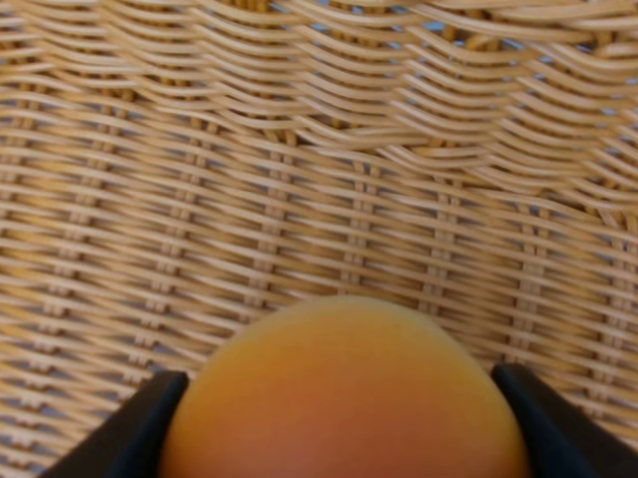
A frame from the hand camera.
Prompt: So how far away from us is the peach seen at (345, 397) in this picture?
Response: ~10.0 cm

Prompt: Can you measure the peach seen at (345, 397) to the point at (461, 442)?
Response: ~2.0 cm

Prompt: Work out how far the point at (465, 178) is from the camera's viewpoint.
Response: ~20.0 cm

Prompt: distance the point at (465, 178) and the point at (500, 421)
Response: ~10.8 cm

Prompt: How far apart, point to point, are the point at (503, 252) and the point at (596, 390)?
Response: ~5.3 cm

